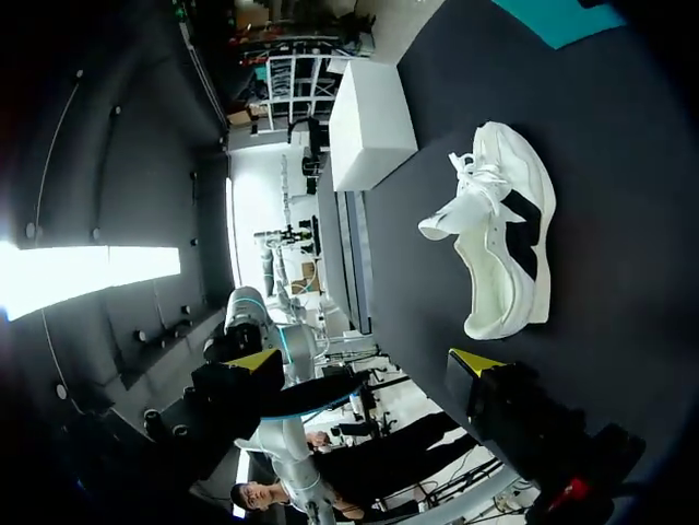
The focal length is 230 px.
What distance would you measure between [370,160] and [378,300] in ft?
1.91

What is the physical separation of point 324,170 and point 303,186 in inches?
84.66

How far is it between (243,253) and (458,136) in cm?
454.3

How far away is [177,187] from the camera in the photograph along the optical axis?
2936 mm

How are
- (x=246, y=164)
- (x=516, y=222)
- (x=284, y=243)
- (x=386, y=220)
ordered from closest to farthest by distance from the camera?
(x=516, y=222) < (x=386, y=220) < (x=284, y=243) < (x=246, y=164)

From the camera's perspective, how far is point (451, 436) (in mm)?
1837

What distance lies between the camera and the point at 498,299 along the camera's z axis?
0.831ft

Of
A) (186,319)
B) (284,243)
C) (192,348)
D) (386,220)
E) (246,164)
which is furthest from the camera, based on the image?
(246,164)

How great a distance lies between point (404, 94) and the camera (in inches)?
18.67

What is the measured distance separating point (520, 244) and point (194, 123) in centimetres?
493.7

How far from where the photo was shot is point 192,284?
3518 millimetres

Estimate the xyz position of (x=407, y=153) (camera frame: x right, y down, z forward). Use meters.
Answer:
(0.104, -0.284, 0.508)

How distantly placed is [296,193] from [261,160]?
1254mm

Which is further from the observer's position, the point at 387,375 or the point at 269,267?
the point at 387,375

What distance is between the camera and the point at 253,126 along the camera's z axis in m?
3.79

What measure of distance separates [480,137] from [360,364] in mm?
2607

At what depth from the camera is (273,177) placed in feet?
13.27

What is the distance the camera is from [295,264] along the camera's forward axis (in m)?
4.25

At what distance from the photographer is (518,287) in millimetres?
217

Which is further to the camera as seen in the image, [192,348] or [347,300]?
[192,348]

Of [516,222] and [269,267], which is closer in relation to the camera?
[516,222]

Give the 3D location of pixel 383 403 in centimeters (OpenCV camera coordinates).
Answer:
(35.2, 260.3, 392.9)

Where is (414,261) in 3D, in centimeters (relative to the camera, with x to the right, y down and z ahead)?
(13.2, -2.0, 61.3)
